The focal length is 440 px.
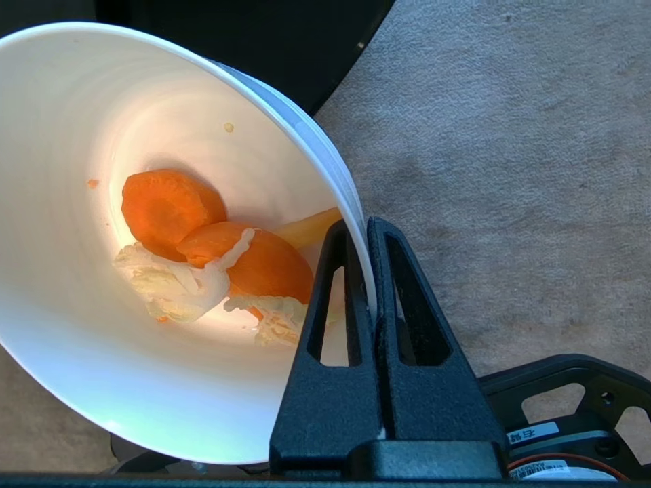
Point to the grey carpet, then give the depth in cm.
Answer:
(538, 170), 65.5 cm

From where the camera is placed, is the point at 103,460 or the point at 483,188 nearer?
the point at 483,188

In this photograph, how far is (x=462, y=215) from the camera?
0.710 meters

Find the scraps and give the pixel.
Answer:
(213, 264)

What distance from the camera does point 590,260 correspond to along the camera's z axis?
0.701 m

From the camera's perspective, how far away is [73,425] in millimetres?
949

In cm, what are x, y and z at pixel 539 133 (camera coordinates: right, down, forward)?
(31.7, -16.4, 64.1)

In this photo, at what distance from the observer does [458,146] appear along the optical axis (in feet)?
2.188

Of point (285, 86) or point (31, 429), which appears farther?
point (31, 429)

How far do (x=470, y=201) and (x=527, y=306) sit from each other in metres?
0.211

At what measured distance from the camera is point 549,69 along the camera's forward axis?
61.8 cm

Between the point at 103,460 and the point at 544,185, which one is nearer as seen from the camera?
the point at 544,185

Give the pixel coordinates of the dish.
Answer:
(64, 271)

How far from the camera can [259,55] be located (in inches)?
11.24

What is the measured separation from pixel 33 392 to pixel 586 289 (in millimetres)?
1118

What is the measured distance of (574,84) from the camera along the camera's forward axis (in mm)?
616

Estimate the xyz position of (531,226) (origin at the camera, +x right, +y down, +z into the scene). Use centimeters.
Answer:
(33.4, -2.8, 70.0)

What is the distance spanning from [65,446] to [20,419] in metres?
0.116

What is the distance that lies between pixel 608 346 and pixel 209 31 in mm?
786

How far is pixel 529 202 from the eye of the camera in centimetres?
67.9
